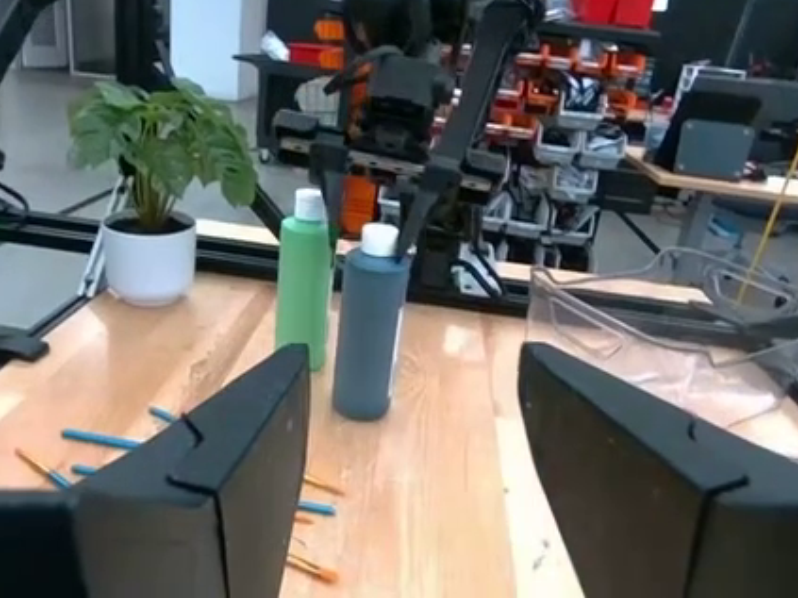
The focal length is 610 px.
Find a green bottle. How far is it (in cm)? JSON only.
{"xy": [306, 265], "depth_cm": 52.3}
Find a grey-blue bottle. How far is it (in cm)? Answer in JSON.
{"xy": [374, 270], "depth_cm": 45.1}
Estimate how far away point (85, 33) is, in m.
5.29
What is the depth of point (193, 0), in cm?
460.2
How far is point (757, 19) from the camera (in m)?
4.27
